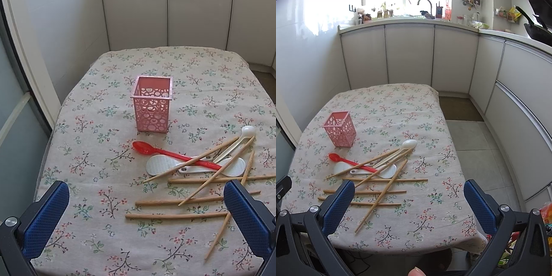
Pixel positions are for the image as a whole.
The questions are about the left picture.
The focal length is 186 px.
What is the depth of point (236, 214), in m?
0.09
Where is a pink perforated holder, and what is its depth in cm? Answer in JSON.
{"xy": [153, 105], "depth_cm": 36.1}
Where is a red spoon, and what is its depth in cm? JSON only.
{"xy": [147, 148], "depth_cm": 37.8}
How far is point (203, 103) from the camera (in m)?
0.48
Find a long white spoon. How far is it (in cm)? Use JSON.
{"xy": [247, 131], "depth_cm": 39.6}
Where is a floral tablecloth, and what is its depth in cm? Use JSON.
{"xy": [117, 103], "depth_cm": 49.1}
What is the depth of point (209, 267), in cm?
21.9
